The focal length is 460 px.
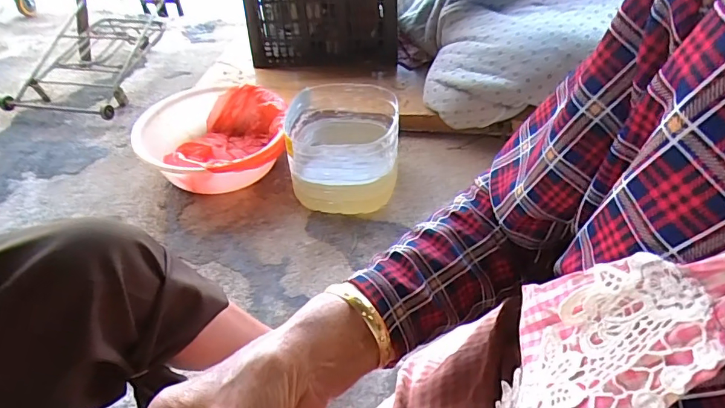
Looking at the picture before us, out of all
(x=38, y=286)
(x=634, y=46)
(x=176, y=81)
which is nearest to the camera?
(x=634, y=46)

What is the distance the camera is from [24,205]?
111.4 centimetres

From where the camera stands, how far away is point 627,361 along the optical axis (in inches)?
8.19

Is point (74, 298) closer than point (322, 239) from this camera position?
Yes

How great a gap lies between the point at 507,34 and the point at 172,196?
2.966 ft

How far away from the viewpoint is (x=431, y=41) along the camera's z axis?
146.4 centimetres

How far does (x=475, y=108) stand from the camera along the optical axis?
117.1cm

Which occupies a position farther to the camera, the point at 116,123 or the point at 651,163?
the point at 116,123

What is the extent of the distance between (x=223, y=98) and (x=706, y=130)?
120.2 centimetres

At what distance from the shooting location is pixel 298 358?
0.255m

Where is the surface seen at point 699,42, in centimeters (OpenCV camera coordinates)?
(12.8, -6.1, 17.6)

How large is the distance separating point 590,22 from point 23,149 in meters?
1.522

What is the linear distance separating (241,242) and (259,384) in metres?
0.803

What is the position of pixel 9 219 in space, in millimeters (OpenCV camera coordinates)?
(-821, 36, 1077)

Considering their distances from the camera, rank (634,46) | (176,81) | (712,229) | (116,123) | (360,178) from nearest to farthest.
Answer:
(712,229), (634,46), (360,178), (116,123), (176,81)

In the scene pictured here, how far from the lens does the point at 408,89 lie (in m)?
1.364

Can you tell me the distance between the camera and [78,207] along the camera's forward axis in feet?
3.648

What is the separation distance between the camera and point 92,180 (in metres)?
1.172

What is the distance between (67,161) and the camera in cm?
122.0

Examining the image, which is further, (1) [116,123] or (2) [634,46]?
(1) [116,123]

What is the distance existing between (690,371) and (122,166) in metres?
1.276

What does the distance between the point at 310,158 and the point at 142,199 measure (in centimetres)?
46.5

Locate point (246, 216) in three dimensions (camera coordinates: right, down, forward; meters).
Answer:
(-0.273, 0.029, 1.085)
